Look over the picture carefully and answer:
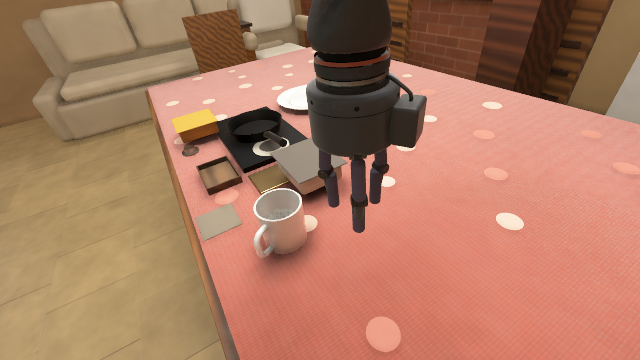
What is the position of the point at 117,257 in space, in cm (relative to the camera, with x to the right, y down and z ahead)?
(-114.9, 44.0, 162.4)

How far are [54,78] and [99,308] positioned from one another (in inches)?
122.13

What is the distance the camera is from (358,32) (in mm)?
193

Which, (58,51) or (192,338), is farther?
(58,51)

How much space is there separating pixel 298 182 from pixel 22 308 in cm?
175.8

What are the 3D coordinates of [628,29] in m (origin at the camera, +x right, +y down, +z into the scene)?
(2.203, -1.075, 2.044)

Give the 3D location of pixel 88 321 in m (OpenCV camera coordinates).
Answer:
(-1.075, 0.657, 1.328)

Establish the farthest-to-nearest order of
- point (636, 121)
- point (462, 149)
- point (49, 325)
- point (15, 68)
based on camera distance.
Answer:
point (15, 68)
point (636, 121)
point (49, 325)
point (462, 149)

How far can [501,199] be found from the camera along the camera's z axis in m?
0.612

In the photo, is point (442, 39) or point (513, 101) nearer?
point (513, 101)

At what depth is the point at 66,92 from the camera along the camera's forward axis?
271.7 cm

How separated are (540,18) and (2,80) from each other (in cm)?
500.8

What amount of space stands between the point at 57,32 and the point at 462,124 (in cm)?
399.1

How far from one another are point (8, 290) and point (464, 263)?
2.199 meters

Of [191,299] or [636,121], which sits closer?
[191,299]

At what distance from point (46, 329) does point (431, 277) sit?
1.750m

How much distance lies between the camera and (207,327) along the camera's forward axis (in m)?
1.251

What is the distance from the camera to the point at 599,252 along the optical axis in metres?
0.490

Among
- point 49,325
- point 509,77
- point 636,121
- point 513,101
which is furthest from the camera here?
point 636,121

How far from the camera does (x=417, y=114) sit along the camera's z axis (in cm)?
22.4

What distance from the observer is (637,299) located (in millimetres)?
423

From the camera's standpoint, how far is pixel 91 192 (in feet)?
7.115

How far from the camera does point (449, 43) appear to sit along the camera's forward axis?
2310mm
